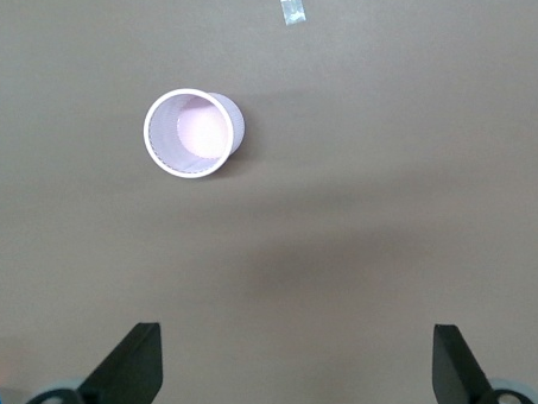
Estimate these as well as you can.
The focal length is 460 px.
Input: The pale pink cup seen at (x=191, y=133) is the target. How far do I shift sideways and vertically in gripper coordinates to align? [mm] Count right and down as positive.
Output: -154, -60
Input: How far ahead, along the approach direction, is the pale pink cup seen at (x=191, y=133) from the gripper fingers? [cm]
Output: 39.6
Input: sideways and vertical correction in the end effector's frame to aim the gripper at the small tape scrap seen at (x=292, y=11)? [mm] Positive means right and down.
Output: -32, -203
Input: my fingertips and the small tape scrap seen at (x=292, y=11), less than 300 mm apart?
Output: No.
